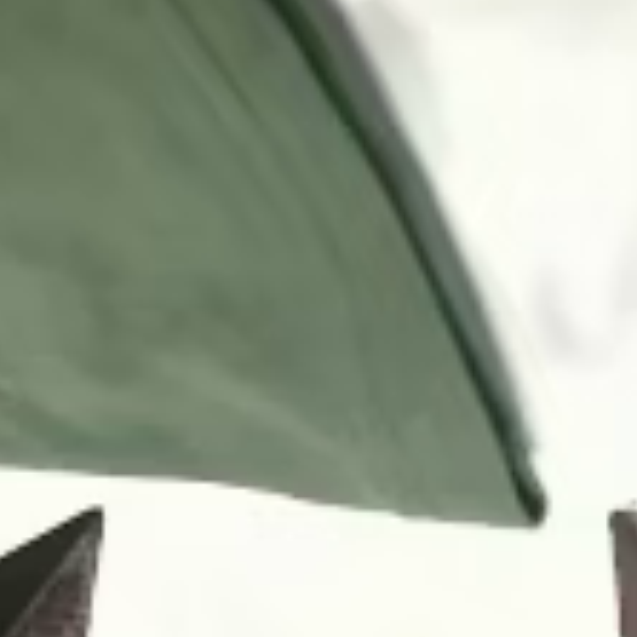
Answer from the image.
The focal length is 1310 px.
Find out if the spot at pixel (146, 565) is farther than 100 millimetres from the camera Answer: yes
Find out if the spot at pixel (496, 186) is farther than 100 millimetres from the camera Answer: yes
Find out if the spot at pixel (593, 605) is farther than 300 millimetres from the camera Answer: no
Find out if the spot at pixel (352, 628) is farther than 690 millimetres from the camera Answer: no
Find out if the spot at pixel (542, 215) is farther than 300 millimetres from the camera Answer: no
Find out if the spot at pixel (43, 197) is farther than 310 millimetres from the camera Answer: no
